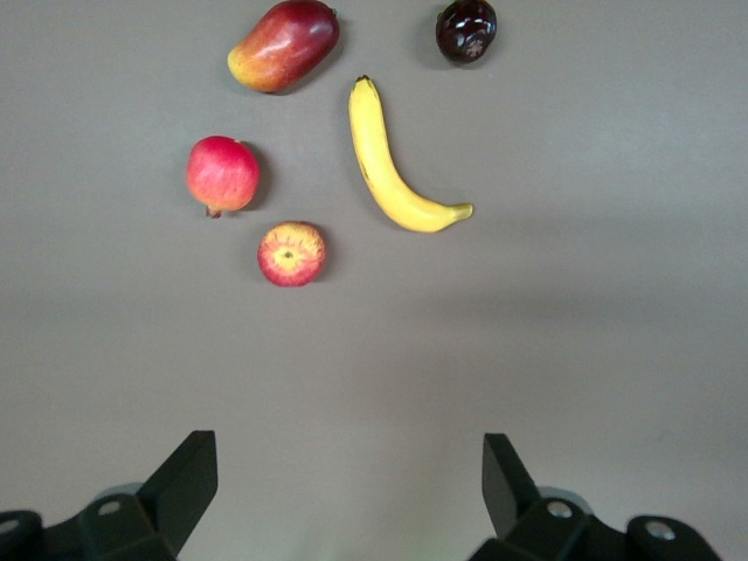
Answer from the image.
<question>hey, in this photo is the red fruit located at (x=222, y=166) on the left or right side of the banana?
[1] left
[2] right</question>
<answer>1</answer>
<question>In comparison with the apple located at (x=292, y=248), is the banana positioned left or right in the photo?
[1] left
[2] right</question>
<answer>2</answer>
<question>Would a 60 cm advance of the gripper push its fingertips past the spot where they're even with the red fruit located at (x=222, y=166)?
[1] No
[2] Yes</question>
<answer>2</answer>
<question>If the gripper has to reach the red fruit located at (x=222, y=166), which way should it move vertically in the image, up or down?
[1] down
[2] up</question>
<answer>2</answer>
